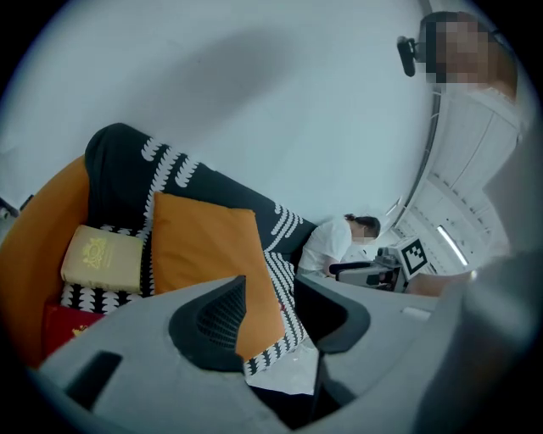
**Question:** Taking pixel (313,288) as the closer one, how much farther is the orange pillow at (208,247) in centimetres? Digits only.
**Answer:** 24.2

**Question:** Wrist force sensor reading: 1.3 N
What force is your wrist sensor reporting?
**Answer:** The wrist sensor is reporting 1.3 N.

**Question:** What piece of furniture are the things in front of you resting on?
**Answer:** They are resting on a sofa with a black and white patterned cover.

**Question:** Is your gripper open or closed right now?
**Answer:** The gripper is open, with a gap between its fingers.

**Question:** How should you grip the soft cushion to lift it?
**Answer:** Pinch a corner or edge firmly

